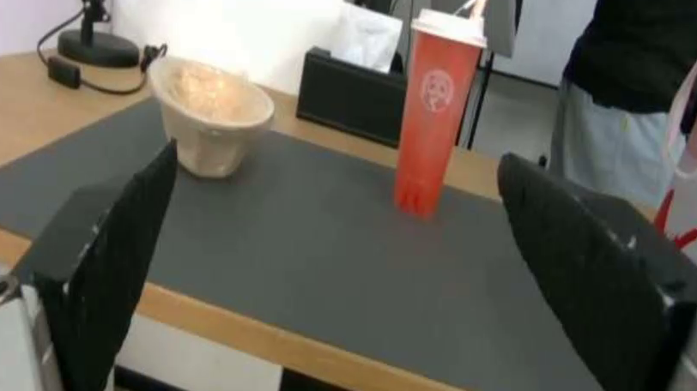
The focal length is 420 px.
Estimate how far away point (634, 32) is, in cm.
114.7
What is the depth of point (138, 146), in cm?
50.8
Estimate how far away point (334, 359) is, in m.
0.302
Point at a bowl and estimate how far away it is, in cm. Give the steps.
Pixel: (209, 143)
Edge pixels: (147, 70), (248, 148)
Size in pixels = √((248 − 147)² + (148 − 70)²) = 128 px
Physical size ≈ 13.6 cm
Distance from the camera = focal length × physical size ÷ size in pixels = 420 × 13.6 ÷ 128 = 44.6 cm
